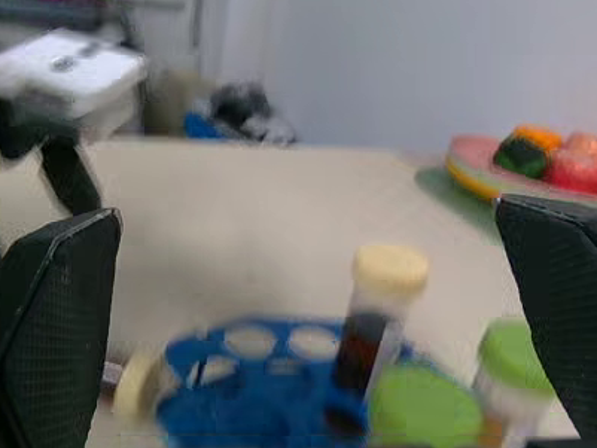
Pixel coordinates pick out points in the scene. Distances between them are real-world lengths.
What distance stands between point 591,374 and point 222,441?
0.201 meters

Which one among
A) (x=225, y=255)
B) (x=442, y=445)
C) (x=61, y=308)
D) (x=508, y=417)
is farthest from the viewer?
(x=225, y=255)

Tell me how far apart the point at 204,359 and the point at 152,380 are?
1.33 inches

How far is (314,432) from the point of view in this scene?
26.4cm

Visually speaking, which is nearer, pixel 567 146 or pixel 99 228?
pixel 99 228

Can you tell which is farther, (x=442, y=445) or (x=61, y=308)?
(x=442, y=445)

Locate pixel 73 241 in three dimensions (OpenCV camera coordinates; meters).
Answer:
(-0.032, 0.003, 0.081)

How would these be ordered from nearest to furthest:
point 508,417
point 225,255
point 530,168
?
point 508,417 → point 225,255 → point 530,168

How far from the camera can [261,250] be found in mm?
489

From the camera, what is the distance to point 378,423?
18.2 cm

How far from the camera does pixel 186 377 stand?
0.279m

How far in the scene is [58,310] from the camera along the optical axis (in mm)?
73

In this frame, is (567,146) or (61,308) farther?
(567,146)

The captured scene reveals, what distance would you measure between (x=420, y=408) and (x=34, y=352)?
0.458ft

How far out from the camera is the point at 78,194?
0.306m

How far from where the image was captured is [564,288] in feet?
0.281

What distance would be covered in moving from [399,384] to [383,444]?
0.019 meters

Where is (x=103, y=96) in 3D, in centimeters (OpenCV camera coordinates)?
(-7.5, -4.9, 22.3)

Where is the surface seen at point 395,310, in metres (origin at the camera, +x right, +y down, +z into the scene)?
(0.041, 0.037, 0.258)

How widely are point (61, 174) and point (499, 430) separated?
0.757 ft

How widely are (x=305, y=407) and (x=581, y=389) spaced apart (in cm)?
20.3

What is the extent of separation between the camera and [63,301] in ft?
0.247

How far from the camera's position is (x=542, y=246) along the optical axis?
91 millimetres
